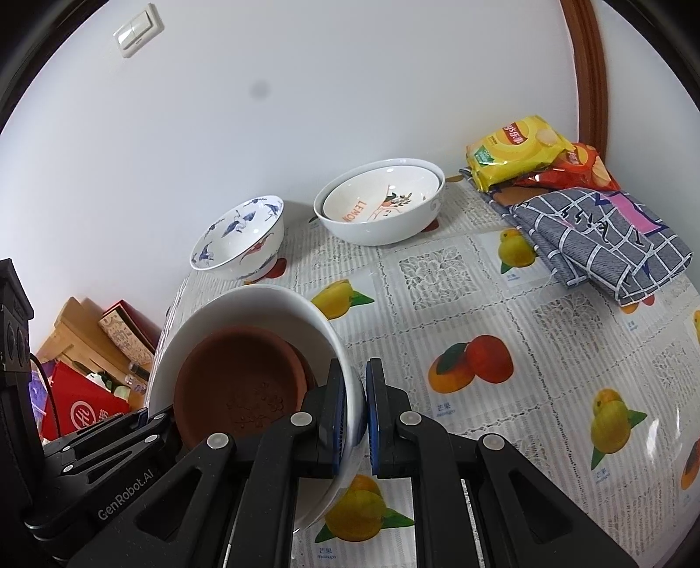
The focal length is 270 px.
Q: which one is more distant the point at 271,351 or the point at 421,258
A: point at 421,258
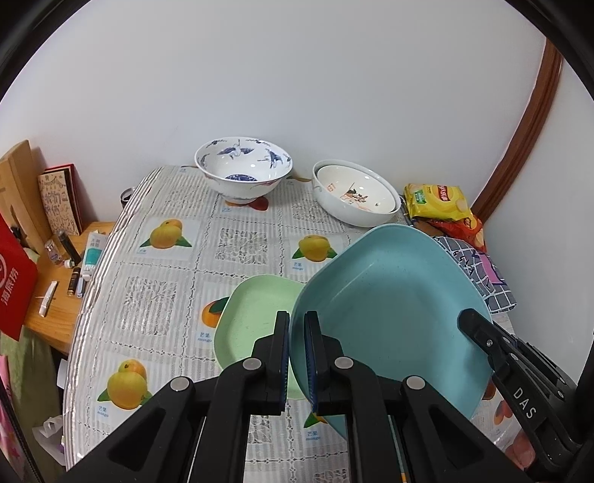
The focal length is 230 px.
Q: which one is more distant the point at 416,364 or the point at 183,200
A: point at 183,200
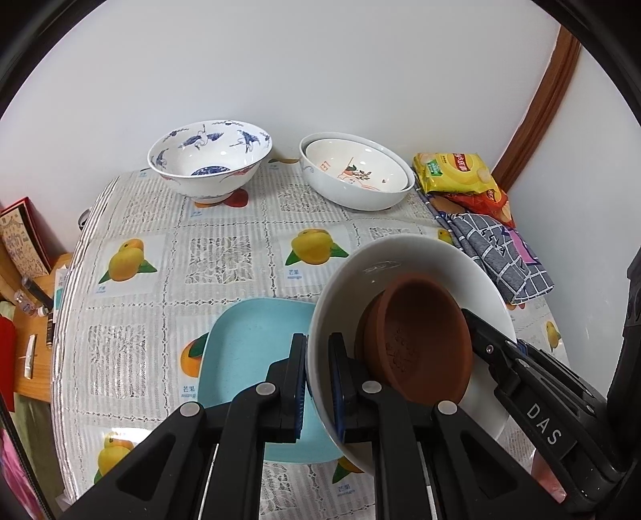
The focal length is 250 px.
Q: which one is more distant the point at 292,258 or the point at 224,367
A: point at 292,258
